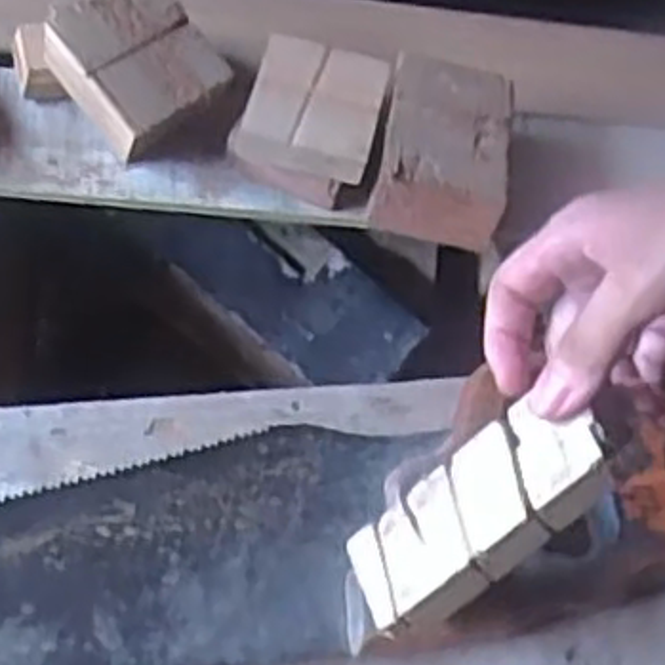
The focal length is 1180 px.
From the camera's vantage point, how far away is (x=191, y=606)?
1.534ft

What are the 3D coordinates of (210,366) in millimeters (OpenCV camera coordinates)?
(-95, 27, 914)

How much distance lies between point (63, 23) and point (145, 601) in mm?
431

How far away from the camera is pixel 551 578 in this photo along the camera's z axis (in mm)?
499

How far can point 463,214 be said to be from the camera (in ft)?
2.55

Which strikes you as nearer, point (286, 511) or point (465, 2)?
point (286, 511)

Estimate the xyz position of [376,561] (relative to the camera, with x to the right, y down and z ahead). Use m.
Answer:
(0.015, 0.083, 0.438)

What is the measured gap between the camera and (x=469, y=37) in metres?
0.99

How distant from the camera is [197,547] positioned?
484 mm

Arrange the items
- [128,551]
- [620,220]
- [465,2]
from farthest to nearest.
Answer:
[465,2]
[128,551]
[620,220]

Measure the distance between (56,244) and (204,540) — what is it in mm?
458

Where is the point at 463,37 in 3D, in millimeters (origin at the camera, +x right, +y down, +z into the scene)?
(109, -246, 989)

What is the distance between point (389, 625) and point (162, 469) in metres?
0.13

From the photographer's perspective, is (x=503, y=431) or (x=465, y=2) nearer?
(x=503, y=431)

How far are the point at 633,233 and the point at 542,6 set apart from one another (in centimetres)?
64.9

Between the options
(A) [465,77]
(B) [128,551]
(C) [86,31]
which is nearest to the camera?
(B) [128,551]

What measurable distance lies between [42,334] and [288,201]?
0.751ft

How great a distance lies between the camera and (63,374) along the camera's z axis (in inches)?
35.00

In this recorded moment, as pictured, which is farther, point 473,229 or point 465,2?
point 465,2

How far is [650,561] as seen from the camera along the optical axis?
0.50 metres

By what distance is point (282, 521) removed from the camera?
0.50m

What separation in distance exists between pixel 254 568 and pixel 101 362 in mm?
447

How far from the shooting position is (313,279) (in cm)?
96.1
